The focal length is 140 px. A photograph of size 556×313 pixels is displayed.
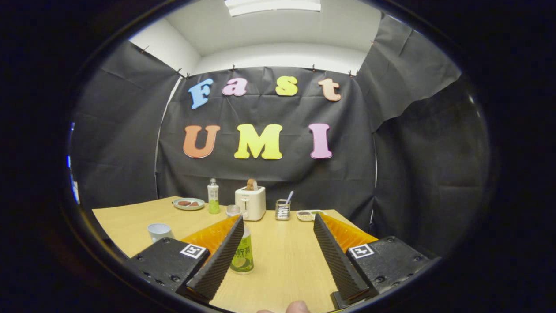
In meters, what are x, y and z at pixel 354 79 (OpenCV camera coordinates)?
(0.739, -0.873, 1.043)

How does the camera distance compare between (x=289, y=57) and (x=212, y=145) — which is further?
(x=289, y=57)

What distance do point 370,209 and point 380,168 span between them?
350 mm

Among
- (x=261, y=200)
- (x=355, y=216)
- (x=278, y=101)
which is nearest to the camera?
(x=261, y=200)

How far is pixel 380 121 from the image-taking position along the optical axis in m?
0.802

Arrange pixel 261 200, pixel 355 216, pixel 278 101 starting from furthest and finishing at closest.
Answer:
pixel 278 101 → pixel 355 216 → pixel 261 200

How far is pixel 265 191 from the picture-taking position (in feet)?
3.085

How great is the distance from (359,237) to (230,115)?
1165 millimetres

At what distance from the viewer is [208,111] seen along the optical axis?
1.056m

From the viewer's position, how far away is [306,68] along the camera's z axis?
113.0 centimetres

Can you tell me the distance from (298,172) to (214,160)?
2.001ft

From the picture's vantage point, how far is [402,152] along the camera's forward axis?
23.37 inches

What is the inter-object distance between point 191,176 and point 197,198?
19.8 cm

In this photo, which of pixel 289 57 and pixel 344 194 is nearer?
pixel 344 194

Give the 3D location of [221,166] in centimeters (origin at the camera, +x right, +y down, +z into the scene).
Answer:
(-40.9, 8.2, 96.8)

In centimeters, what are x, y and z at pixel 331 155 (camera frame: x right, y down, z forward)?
(37.8, -1.2, 96.4)

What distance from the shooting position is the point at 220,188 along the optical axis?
932mm

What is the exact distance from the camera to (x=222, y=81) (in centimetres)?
111.9

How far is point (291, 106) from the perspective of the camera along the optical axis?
3.529ft

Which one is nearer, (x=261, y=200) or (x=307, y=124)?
(x=261, y=200)

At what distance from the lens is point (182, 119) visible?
102.4 centimetres

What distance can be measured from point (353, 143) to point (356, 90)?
2.008ft

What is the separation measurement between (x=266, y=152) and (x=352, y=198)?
728mm
